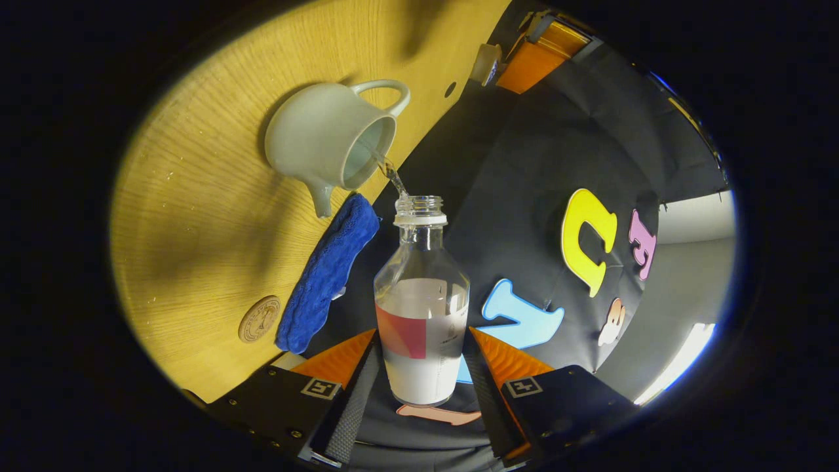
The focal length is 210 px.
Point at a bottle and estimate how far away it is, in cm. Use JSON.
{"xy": [421, 282], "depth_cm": 10.2}
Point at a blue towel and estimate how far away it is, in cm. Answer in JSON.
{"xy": [310, 305], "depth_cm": 30.4}
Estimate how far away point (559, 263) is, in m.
0.476
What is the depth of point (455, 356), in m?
0.112
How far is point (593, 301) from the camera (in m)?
0.505
